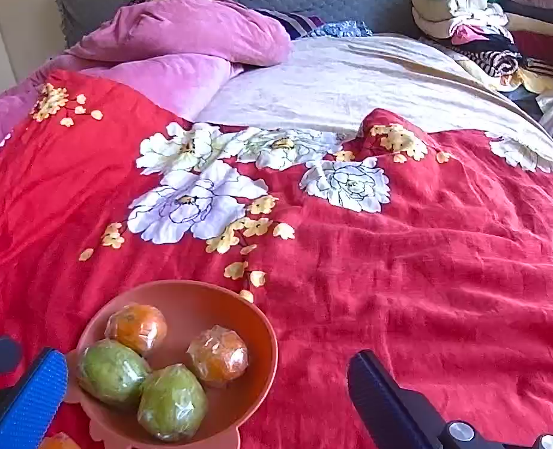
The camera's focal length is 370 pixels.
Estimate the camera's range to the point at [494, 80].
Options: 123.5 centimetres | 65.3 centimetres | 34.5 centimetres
123.5 centimetres
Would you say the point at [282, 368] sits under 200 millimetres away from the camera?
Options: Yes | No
No
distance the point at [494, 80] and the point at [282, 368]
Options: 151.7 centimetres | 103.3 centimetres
151.7 centimetres
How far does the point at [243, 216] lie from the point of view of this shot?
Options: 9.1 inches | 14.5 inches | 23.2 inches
14.5 inches
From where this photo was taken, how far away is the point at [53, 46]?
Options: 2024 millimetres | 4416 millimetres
2024 millimetres
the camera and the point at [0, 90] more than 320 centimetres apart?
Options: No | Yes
No
